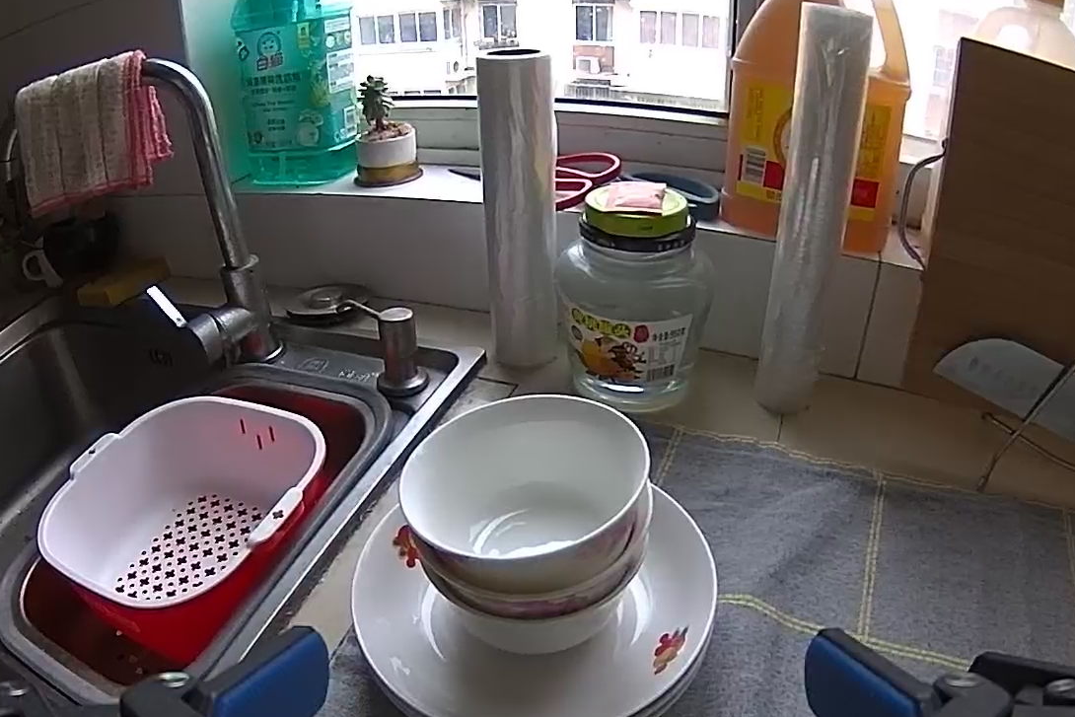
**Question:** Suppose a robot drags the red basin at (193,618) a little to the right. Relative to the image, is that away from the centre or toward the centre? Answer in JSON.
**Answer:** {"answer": "toward the centre"}

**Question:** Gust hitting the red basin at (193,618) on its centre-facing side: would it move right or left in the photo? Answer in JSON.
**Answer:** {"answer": "left"}

